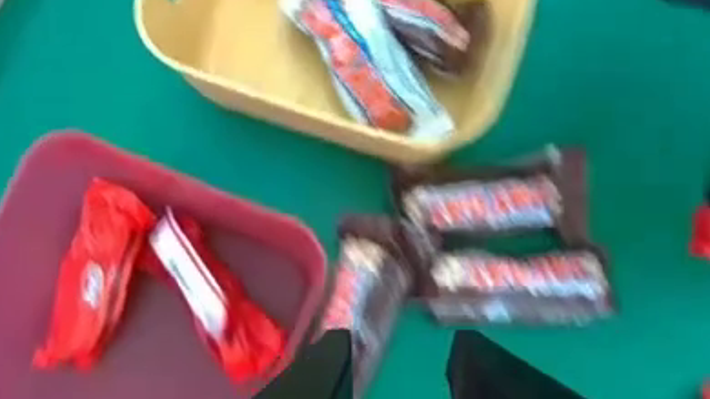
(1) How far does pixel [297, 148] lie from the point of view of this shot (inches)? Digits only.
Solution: 11.8
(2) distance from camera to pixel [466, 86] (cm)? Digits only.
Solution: 29.2
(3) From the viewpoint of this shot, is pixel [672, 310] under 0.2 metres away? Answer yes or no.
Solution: No
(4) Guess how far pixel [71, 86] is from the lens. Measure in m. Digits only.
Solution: 0.305
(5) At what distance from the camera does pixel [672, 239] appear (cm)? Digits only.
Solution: 29.2
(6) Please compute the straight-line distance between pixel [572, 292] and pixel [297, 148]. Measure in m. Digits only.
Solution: 0.147
